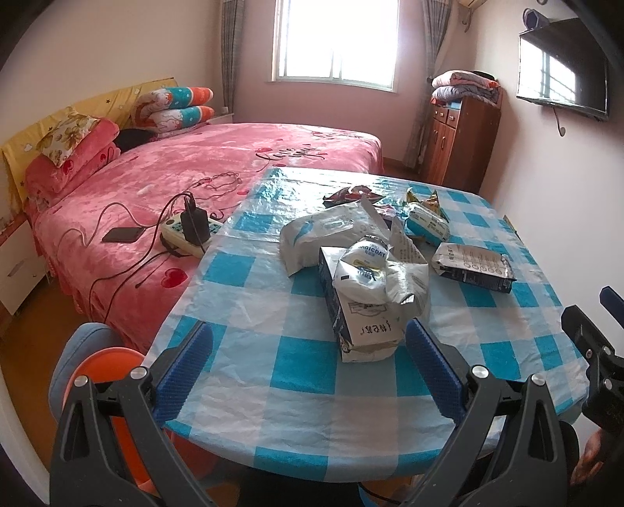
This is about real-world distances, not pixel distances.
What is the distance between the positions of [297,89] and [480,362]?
9.530ft

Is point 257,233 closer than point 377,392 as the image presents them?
No

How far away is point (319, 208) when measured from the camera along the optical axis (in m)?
0.42

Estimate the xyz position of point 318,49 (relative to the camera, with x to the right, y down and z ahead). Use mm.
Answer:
(112, -2338, 1974)

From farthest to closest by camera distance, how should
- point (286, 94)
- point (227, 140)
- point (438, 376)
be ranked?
point (286, 94) > point (227, 140) > point (438, 376)

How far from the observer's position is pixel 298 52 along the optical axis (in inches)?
80.63

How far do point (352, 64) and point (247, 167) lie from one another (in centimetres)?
224.3

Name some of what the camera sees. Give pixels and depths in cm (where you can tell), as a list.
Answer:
- tabletop [250,296]: 26.1 cm
- orange container [105,374]

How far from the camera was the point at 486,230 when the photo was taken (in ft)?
1.33

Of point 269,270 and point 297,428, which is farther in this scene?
point 269,270

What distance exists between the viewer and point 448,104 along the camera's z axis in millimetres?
1362

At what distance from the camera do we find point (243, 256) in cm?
31.3

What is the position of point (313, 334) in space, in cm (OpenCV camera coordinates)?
(0.5, 7.9, 22.7)

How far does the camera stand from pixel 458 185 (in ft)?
4.64

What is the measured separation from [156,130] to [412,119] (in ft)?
8.09

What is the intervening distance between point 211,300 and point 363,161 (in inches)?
37.66

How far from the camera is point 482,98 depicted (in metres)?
0.99

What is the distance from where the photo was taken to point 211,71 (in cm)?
216.9
